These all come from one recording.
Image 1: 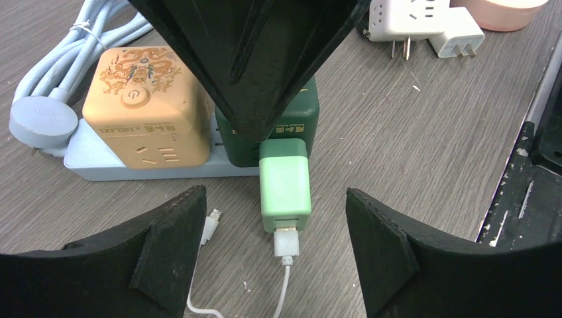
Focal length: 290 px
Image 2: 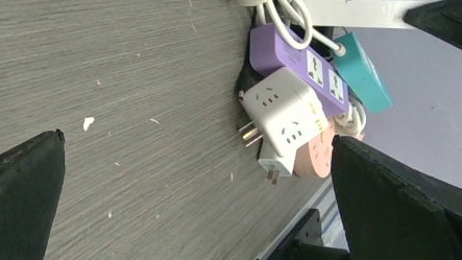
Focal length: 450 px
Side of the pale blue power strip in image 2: right.
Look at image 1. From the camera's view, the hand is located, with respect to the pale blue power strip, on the right.
